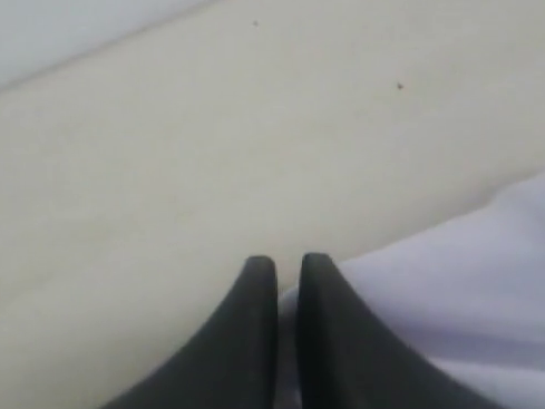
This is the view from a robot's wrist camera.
Q: Looking at this photo, what's the depth of the spot at (11, 130)? Give it in mm.
A: About 161 millimetres
Q: In this picture, how far from the camera is the spot at (196, 37)? Give it in mm.
A: About 166 millimetres
Q: So how far away from us is the spot at (311, 186) in this picture? Give it in mm.
A: About 141 millimetres
Q: What's the range from the camera to the spot at (332, 99)? Give it in mm.
A: About 150 millimetres
Q: Please give distance of the spot at (11, 130) from the spot at (332, 99). Give it in mm.
A: About 93 millimetres
Q: So how far away from us is the spot at (320, 194) in this picture? Give it in mm.
A: About 140 millimetres
